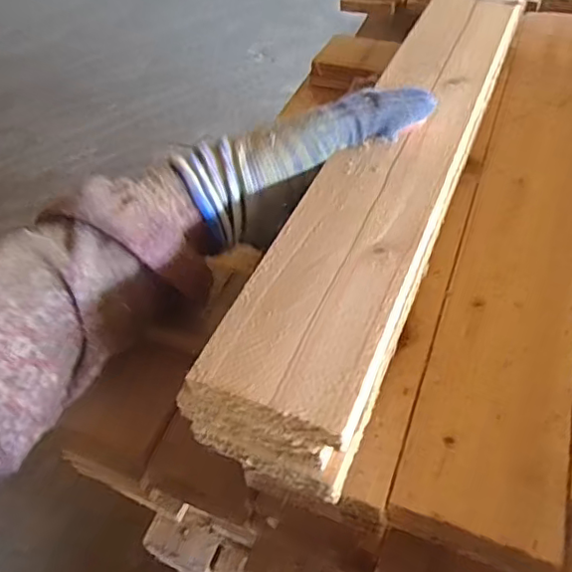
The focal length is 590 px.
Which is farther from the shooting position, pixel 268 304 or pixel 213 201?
pixel 213 201

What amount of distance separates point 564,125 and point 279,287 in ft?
0.908

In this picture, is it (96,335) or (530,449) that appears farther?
(96,335)

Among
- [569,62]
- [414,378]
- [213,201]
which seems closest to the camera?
[414,378]

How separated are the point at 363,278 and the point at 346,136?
9.5 centimetres

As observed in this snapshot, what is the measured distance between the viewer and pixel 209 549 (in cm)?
50.4

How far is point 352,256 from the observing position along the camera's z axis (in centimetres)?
25.3

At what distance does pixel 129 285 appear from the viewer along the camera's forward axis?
292 mm

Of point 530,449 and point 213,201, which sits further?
point 213,201

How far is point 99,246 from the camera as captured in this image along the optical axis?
0.284 metres

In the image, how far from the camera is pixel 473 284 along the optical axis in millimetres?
312

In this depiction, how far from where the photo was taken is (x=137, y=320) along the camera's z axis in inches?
12.26

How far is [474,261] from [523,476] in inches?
4.78

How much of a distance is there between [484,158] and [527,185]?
3.5cm

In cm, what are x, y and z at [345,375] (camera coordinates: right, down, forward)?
(2.1, 3.2, 21.3)

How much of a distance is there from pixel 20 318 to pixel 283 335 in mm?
127

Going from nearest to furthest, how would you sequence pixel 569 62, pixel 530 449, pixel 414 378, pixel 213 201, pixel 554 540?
pixel 554 540 → pixel 530 449 → pixel 414 378 → pixel 213 201 → pixel 569 62

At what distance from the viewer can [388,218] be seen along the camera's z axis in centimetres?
26.7

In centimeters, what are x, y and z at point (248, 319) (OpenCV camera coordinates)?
(-1.5, 1.3, 23.5)

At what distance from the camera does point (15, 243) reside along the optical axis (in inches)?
10.85

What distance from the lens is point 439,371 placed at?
0.909 ft

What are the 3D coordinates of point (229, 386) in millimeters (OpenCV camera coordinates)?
(-21, 36, 216)

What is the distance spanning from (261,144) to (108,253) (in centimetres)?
9.6
